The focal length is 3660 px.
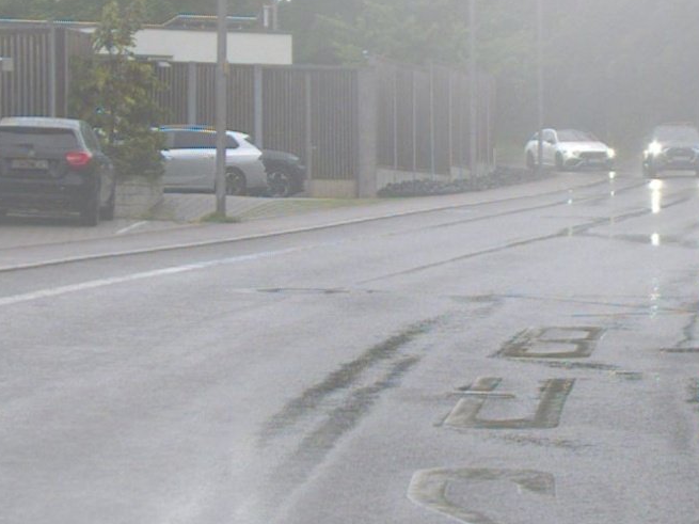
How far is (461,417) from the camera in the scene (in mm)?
18478

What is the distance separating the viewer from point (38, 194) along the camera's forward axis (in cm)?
4953

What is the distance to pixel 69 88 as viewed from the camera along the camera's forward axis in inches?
2454

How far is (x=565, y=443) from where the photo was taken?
17036 mm

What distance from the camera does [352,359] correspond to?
75.8 feet

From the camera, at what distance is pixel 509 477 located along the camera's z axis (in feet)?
50.2

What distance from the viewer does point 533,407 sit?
19.4 meters

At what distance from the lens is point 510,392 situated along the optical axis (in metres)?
20.6

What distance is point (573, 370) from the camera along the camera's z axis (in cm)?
2189
